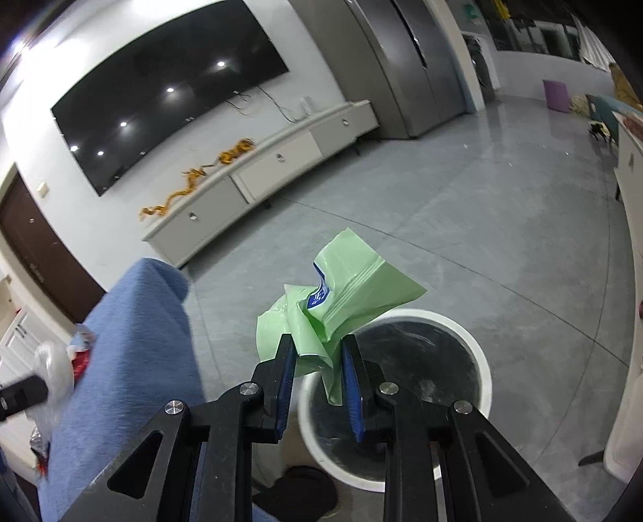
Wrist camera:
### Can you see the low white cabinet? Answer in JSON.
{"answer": true}

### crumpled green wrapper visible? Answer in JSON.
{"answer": true}

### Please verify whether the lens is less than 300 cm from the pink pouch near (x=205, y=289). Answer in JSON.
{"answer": null}

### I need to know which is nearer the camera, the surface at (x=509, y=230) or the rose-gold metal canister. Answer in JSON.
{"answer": null}

